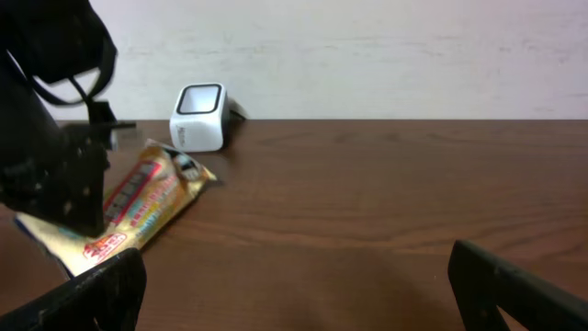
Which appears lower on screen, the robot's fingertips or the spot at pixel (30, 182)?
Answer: the robot's fingertips
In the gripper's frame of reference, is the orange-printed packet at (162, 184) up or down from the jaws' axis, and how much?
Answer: 0.100 m down
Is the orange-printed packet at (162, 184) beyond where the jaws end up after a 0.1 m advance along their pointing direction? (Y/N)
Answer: Y
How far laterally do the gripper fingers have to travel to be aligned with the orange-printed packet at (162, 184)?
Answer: 0.158 m left
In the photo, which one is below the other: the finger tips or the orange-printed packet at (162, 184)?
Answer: the finger tips
